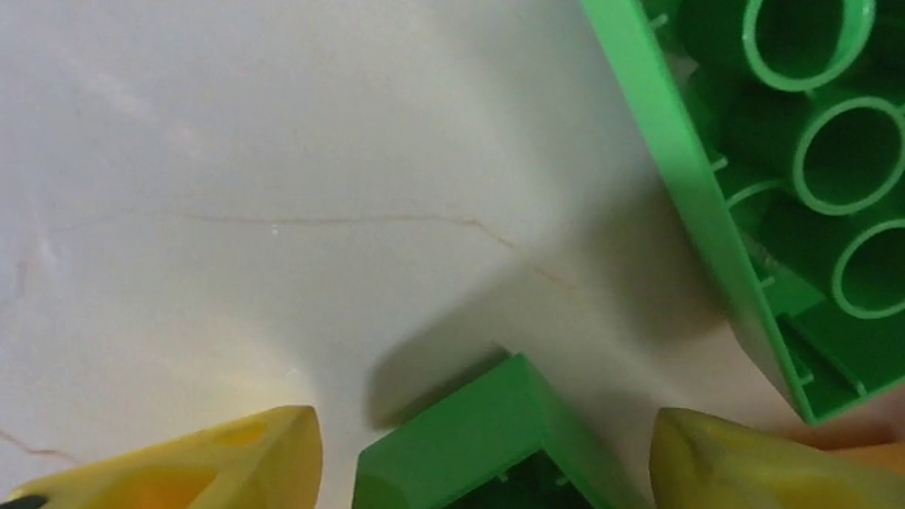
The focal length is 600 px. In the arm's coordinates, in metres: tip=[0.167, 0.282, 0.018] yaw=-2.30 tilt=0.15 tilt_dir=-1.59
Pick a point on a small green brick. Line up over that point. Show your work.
Small green brick: at (497, 503)
Where the gripper would land: (487, 435)
Offset right in the image: about -0.001 m
Offset up in the image: about 0.004 m
Image right, in the arm's axes = (cos(yaw), sin(yaw)) = (cos(-2.30), sin(-2.30)) = (-0.666, -0.746)
Image up, in the arm's axes = (-sin(yaw), cos(yaw)) = (0.746, -0.666)
Move = offset right * image right + offset up * image up = -0.001 * (-0.666, -0.746) + 0.004 * (0.746, -0.666) = (0.004, -0.002) m
Target = tip + move = (0.167, 0.282) + (0.004, -0.002) = (0.171, 0.280) m
Length of the move = sqrt(0.004^2 + (-0.002)^2) = 0.004 m
Lined up before the move (within 0.02 m)? 0.004 < 0.02, so yes
